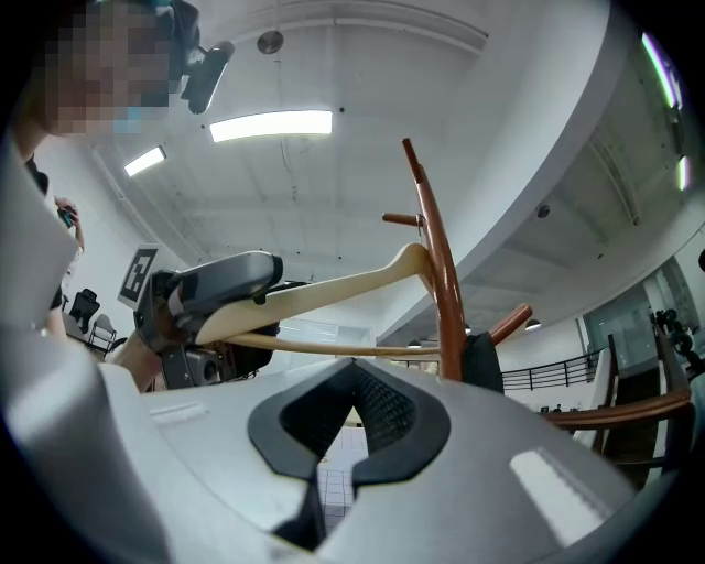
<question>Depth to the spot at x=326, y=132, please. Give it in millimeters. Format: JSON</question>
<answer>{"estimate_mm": 1081}</answer>
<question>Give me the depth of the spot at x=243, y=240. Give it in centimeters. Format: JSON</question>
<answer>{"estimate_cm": 386.3}</answer>
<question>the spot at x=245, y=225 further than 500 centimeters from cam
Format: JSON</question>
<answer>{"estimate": false}</answer>
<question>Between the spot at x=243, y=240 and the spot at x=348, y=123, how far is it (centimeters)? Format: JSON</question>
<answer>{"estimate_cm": 375.2}</answer>
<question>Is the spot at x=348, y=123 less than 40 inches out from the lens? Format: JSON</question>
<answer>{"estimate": false}</answer>
